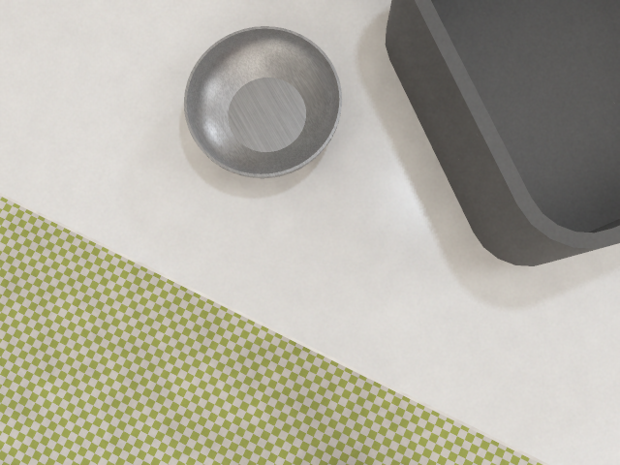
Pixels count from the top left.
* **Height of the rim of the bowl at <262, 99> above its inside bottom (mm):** 25
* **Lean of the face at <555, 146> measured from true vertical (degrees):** 90
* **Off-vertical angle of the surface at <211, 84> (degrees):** 50
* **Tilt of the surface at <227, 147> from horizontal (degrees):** 31
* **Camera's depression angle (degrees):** 81
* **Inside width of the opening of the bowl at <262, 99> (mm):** 97
